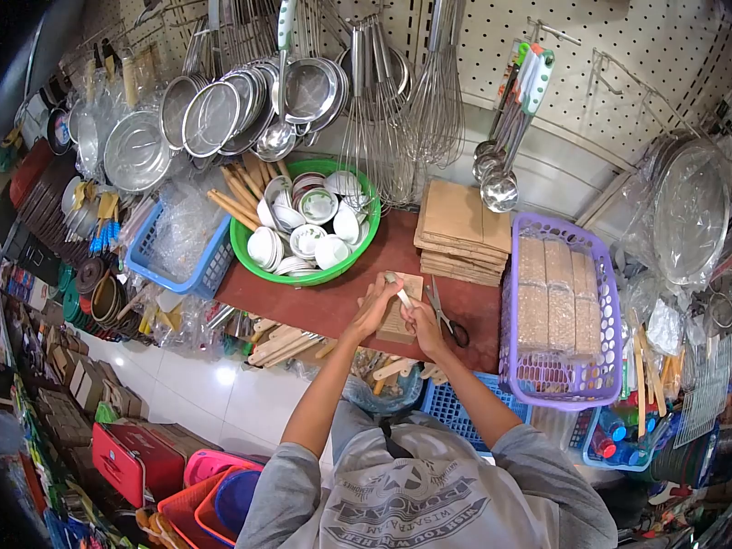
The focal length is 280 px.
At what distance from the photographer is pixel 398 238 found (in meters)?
0.714

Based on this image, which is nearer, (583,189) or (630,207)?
(630,207)

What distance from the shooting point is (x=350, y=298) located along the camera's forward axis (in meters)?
0.641

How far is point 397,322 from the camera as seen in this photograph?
546 mm

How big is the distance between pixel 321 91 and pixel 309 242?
36.9 cm

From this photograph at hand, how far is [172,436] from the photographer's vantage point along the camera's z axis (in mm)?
1030

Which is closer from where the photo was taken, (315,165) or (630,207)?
(630,207)

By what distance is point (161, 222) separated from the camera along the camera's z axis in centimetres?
61.6

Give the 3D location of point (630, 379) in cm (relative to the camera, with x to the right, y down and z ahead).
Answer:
(73.4, 29.9, 47.9)

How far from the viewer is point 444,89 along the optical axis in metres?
0.386

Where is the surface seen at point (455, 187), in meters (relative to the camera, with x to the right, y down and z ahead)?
(0.209, -0.206, 0.619)

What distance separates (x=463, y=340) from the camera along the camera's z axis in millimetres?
605

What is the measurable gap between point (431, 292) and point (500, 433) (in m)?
0.369

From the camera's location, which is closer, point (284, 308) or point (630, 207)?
point (630, 207)

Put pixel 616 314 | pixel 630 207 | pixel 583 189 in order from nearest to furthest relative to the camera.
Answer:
pixel 630 207
pixel 616 314
pixel 583 189

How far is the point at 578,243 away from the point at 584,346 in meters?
0.291

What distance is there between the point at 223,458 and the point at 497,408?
1183 mm

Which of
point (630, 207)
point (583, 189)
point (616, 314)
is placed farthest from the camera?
point (583, 189)

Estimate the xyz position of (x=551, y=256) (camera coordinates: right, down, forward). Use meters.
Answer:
(0.461, -0.046, 0.592)

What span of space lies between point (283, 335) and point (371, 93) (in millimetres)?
855

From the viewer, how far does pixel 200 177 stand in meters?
0.664

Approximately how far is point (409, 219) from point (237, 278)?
0.488 meters

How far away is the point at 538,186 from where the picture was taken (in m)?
0.597
